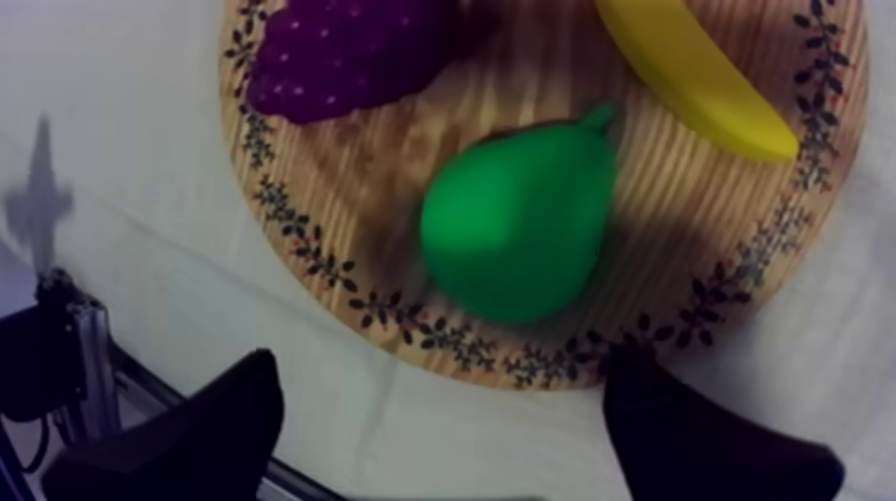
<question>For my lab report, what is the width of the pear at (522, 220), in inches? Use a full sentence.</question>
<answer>The true width of the pear at (522, 220) is 2.8 inches.</answer>
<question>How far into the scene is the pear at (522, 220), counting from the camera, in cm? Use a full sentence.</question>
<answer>The distance from the camera to the pear at (522, 220) is 16.5 centimeters.</answer>
